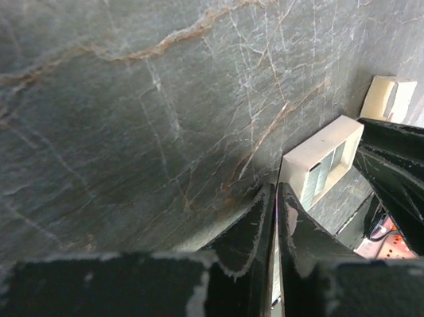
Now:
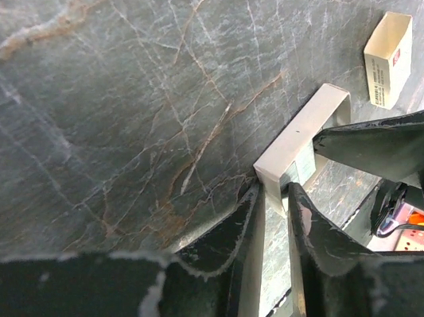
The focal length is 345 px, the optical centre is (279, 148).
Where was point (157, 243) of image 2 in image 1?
[214, 221]
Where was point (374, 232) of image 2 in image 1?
[367, 235]
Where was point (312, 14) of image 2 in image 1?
[355, 31]
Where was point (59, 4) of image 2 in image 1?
[199, 13]
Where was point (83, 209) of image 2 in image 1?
[175, 183]
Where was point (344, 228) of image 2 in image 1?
[343, 228]
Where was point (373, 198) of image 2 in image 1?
[369, 202]
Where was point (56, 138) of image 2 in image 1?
[173, 121]
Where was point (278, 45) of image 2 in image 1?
[327, 56]
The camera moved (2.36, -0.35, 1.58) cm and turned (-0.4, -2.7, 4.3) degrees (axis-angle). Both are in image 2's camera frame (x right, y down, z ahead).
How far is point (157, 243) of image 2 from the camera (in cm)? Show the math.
Same point in image 1: (214, 221)
Lens distortion: small
Without the rotation = (214, 221) rotated by (0.4, 2.7, -4.3) degrees = (236, 222)
Shift in x = 236 − 157 = 79 px
Pixels from centre = 236 − 279 = -43 px
Depth = (focal length × move right − pixels from centre × move ahead) / shift = (345 × 2.36 − (-43) × 1.58) / 79 = (814.2 − (-67.94)) / 79 = 882.14 / 79 = 11.2 cm
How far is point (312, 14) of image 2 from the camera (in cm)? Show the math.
Same point in image 1: (355, 31)
Lens distortion: small
Without the rotation = (355, 31) rotated by (0.4, 2.7, -4.3) degrees = (363, 21)
Shift in x = 363 − 312 = 51 px
Pixels from centre = 363 − 279 = 84 px
Depth = (focal length × move right − pixels from centre × move ahead) / shift = (345 × 2.36 − 84 × 1.58) / 51 = (814.2 − 132.72) / 51 = 681.48 / 51 = 13.4 cm
